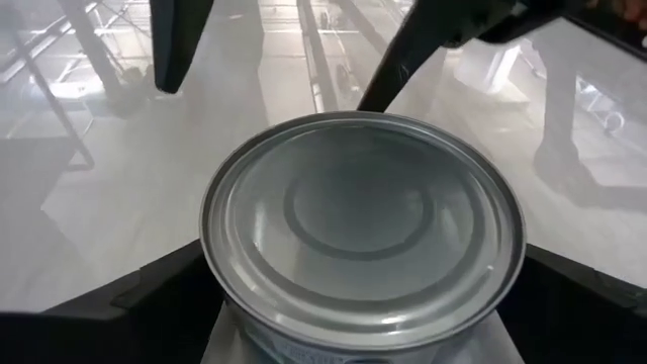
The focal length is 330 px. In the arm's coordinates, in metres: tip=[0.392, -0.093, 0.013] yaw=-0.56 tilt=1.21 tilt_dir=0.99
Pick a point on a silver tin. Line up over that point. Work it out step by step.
Silver tin: at (363, 228)
Spot straight below the gripper: (356, 242)
Offset right in the image ~ -0.001 m
Offset up in the image ~ -0.013 m, after correcting for the viewing angle (in raw pixels, the point is above the landing spot)
Image right, in the arm's axes = (cos(yaw), sin(yaw)) = (cos(-0.56), sin(-0.56)) = (0.847, -0.531)
Image up, in the arm's axes = (-sin(yaw), cos(yaw)) = (0.531, 0.847)
Move = offset right * image right + offset up * image up = -0.001 * (0.847, -0.531) + (-0.013) * (0.531, 0.847) = (-0.008, -0.010) m
Target = tip + move = (0.392, -0.093) + (-0.008, -0.010) = (0.384, -0.103) m
Distance to move = sqrt((-0.008)**2 + (-0.010)**2) = 0.013 m
Lined up before moving (within 0.02 m)? 0.013 < 0.02, so yes
